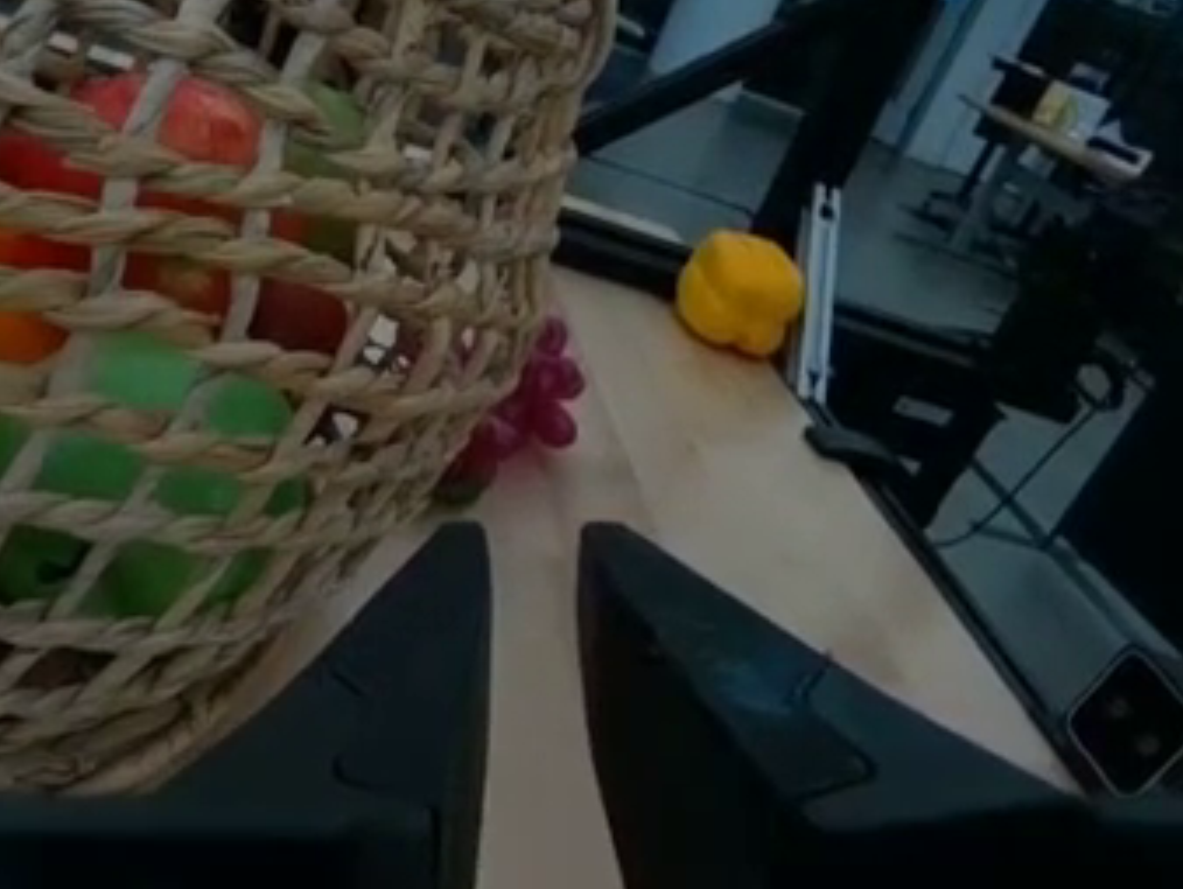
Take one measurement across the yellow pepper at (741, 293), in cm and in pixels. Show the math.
Physical size ~ 7.5 cm
Endpoints: (686, 266), (793, 319)
Size in the image = sqrt((793 - 686)**2 + (319 - 266)**2) = 119 px
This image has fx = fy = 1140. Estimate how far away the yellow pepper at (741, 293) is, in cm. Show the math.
Depth = focal length * physical size / size in the image = 1140 * 7.5 / 119 = 71.8 cm
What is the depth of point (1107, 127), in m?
4.235
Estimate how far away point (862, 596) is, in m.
0.483
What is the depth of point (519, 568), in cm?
40.7
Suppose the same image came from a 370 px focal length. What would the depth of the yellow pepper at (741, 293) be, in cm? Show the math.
Depth = focal length * physical size / size in the image = 370 * 7.5 / 119 = 23.3 cm
